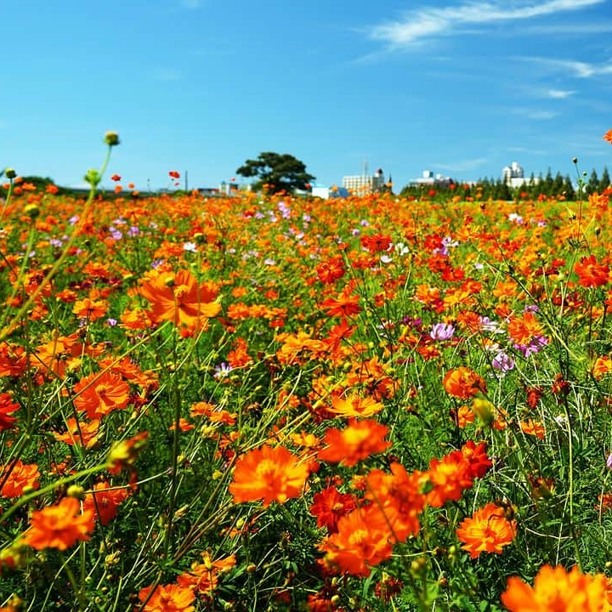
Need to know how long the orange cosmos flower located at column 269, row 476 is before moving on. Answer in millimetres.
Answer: 63 mm
